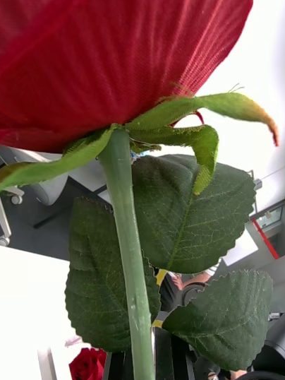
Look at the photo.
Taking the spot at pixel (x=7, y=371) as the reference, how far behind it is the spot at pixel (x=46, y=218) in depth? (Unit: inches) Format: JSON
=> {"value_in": 67.3}
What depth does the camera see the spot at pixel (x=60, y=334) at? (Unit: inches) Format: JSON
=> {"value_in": 20.0}
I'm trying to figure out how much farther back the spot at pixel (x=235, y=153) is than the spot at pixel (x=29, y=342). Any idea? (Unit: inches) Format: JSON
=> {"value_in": 124.5}
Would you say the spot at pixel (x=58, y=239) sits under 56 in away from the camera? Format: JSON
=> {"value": false}
